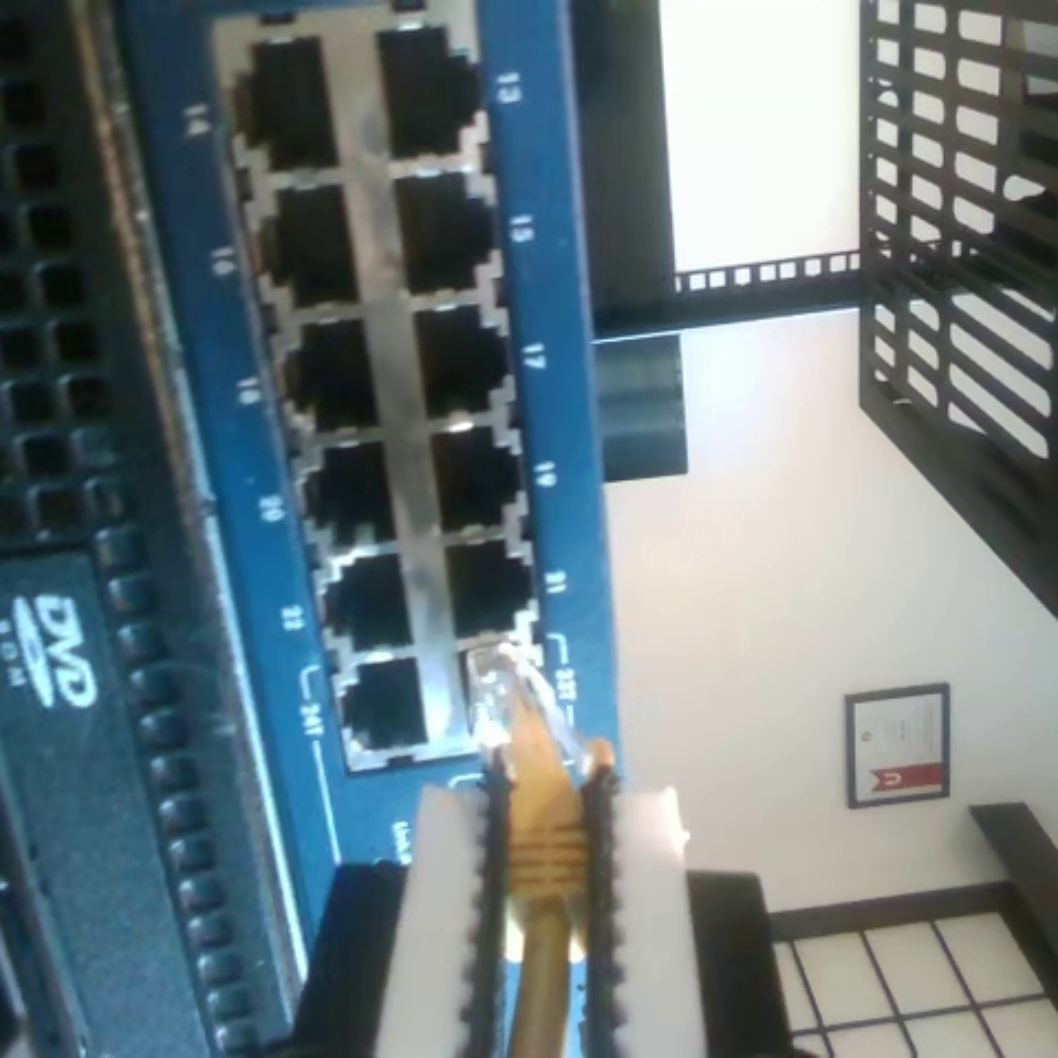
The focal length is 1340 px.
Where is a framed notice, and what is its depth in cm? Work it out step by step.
Position in the image: (898, 743)
Endpoints: (847, 747), (948, 744)
Size in pixels = sqrt((948 - 847)**2 + (747 - 744)**2) = 101 px
Physical size ~ 31.2 cm
Depth = focal length * physical size / size in pixels = 1340 * 31.2 / 101 = 413.9 cm
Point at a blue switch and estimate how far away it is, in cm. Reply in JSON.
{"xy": [569, 333], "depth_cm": 14.9}
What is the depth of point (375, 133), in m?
0.138
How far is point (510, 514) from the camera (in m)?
0.157
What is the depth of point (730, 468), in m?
3.335
